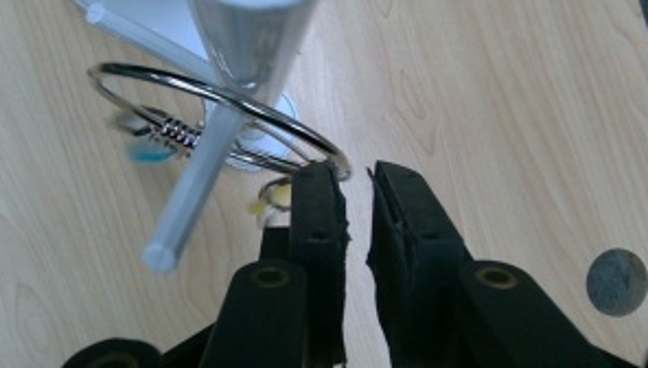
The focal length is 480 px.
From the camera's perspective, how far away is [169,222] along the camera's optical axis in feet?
0.32

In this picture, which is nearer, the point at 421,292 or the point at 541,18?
the point at 421,292

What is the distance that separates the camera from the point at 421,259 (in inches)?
2.94

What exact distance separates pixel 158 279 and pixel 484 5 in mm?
286

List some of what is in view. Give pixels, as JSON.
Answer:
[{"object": "bracelet", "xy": [228, 97]}, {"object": "little crossbar", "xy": [189, 176]}]

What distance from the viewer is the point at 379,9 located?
318 millimetres

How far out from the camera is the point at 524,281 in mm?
70

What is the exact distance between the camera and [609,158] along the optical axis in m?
0.35

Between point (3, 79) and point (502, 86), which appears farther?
point (502, 86)

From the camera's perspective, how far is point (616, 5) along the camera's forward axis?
344mm

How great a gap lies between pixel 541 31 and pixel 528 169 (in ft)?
0.32

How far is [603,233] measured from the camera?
0.35m

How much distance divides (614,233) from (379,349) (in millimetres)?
189

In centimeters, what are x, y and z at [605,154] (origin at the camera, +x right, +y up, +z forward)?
(20.2, 2.1, 34.5)

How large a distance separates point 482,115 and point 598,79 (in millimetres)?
93

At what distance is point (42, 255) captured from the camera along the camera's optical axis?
29.0cm

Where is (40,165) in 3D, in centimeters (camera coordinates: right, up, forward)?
(-17.5, 1.2, 28.9)

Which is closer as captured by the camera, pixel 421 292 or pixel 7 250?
pixel 421 292
